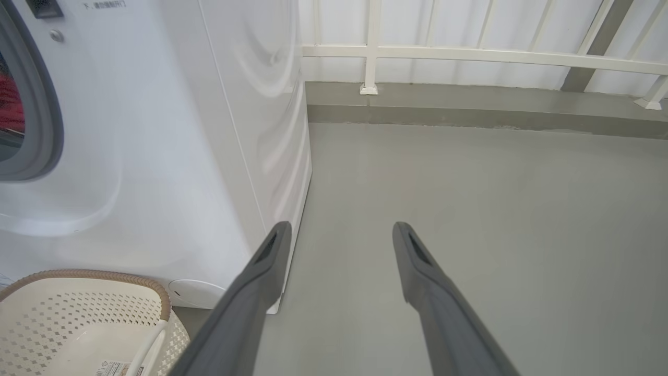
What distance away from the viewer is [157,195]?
26.1 centimetres

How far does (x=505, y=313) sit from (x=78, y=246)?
0.71 meters

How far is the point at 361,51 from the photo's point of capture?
1.00 metres

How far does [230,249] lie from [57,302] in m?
0.37

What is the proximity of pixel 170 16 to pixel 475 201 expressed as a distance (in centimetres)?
74.4

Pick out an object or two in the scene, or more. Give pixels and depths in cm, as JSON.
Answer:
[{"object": "white railing", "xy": [469, 53], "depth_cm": 96.2}]

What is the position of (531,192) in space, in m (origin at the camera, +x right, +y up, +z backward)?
(0.574, 0.049, -0.725)

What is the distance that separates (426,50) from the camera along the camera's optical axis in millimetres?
981

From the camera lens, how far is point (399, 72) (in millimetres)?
1149

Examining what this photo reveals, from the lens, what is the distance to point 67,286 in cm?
39.9

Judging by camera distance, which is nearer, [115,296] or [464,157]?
[115,296]

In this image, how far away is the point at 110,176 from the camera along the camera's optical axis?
0.27m

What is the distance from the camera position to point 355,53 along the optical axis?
1010 millimetres

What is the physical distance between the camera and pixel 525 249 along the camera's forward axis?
22.95 inches

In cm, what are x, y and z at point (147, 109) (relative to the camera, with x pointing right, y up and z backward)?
(-14.4, 7.7, -19.5)

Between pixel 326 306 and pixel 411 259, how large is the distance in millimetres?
444

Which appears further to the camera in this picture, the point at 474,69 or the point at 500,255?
the point at 474,69

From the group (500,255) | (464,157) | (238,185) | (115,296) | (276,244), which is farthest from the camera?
(464,157)
